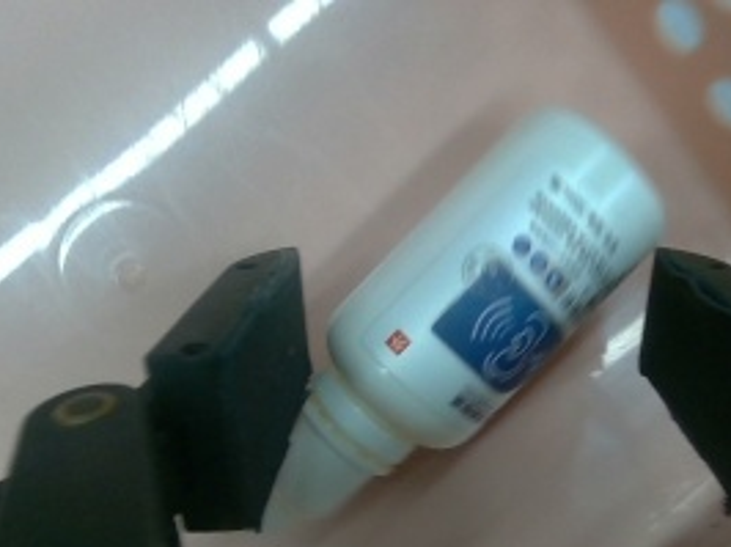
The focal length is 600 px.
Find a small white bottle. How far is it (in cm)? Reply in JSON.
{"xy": [509, 295], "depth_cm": 9.4}
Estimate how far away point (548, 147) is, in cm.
9.7
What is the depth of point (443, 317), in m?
0.093
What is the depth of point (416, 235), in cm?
10.0
